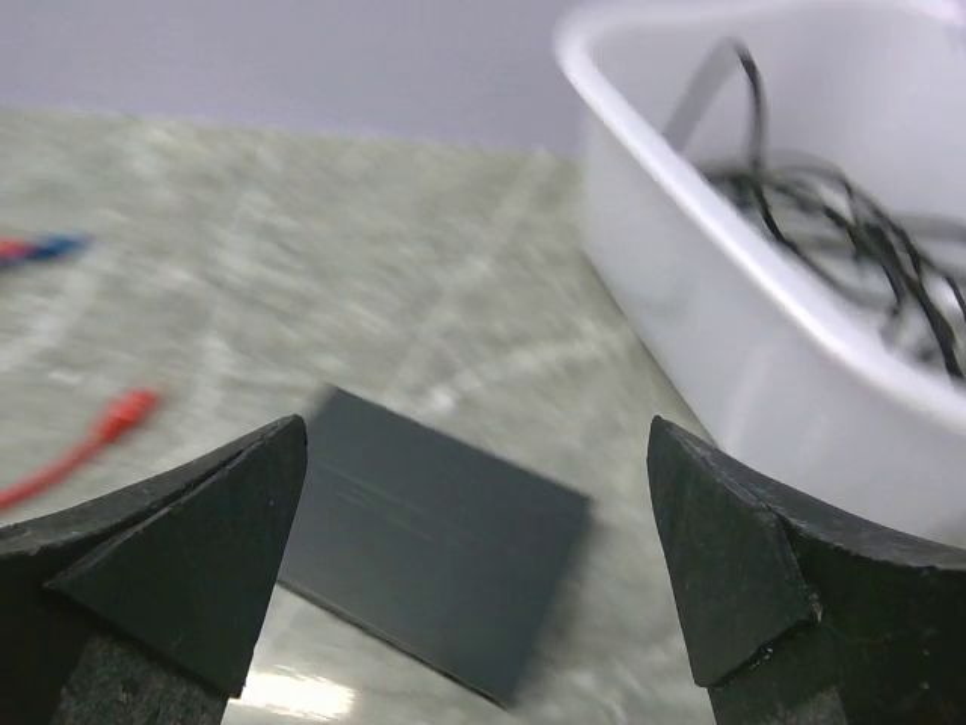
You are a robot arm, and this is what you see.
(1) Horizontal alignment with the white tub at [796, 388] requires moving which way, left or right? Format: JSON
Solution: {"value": "right"}
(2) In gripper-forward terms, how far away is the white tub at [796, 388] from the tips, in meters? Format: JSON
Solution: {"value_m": 0.063}
